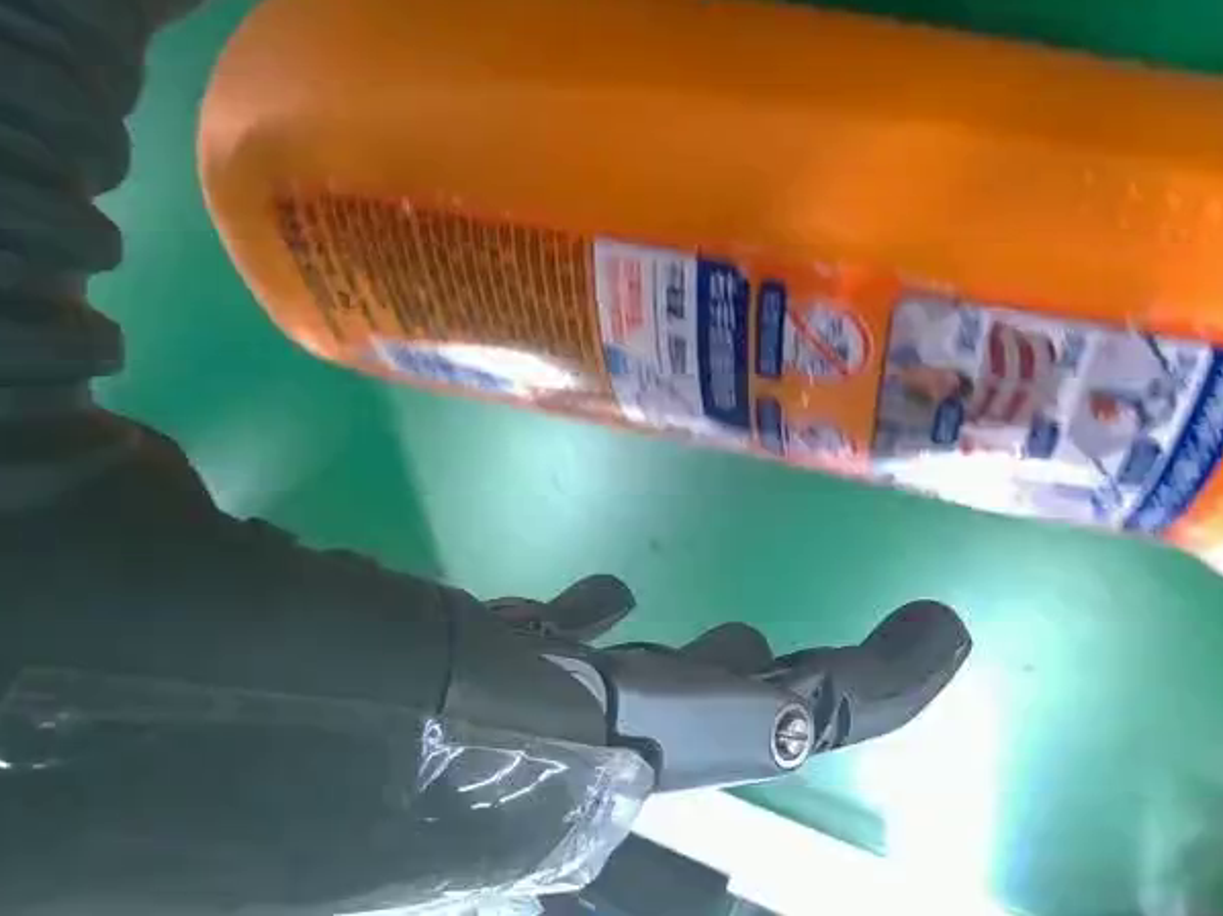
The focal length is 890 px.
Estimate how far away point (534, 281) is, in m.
0.147
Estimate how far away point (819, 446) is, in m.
0.157
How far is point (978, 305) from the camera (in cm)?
12.7
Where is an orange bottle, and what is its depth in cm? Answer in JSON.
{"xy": [1023, 281], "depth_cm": 12.5}
